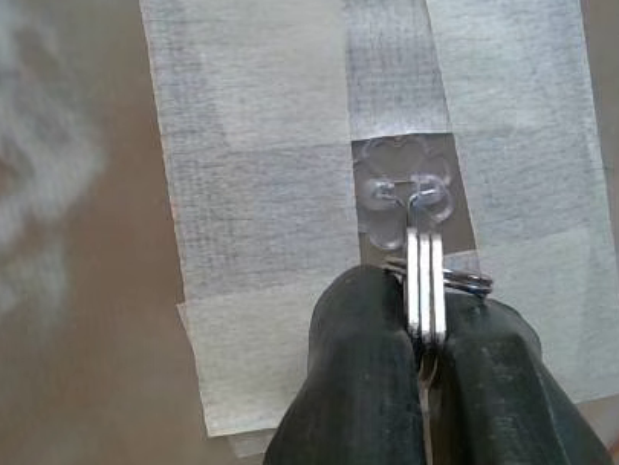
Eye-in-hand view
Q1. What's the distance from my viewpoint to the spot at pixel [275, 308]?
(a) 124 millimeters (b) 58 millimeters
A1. a

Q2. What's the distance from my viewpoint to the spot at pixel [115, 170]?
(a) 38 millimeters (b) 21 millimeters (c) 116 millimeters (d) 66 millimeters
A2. c

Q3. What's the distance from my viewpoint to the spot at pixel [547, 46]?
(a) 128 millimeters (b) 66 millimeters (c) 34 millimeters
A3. a

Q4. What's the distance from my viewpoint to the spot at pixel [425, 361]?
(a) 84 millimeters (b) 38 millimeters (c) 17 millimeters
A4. a

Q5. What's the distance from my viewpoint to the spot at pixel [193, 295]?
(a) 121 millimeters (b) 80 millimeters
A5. a

